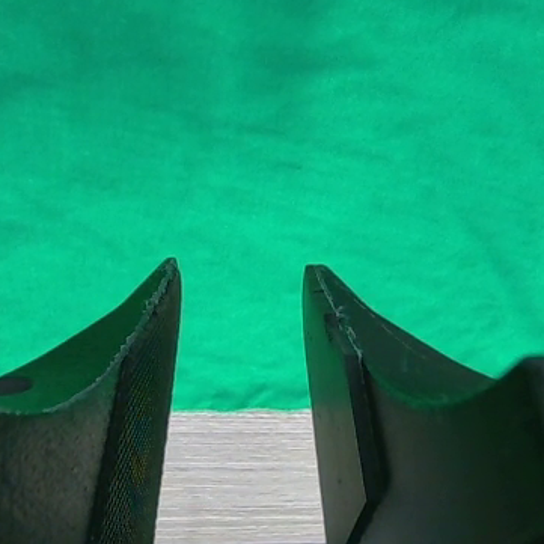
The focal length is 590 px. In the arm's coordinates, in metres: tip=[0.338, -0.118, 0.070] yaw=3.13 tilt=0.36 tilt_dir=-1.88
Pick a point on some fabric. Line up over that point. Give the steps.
Fabric: at (424, 65)
Where the gripper would land: (228, 168)
Offset right in the image: about 0.062 m
Offset up in the image: about 0.035 m
Image right, in the arm's axes = (cos(yaw), sin(yaw)) = (cos(3.13), sin(3.13)) = (-1.000, 0.012)
Image up, in the arm's axes = (-sin(yaw), cos(yaw)) = (-0.012, -1.000)
Move = offset right * image right + offset up * image up = 0.062 * (-1.000, 0.012) + 0.035 * (-0.012, -1.000) = (-0.062, -0.034) m
Goal = tip + move = (0.338, -0.118) + (-0.062, -0.034) = (0.276, -0.152) m
Distance to move = sqrt((-0.062)^2 + (-0.034)^2) = 0.071 m
Lined up to begin with (within 0.02 m)? 0.071 >= 0.02, so no
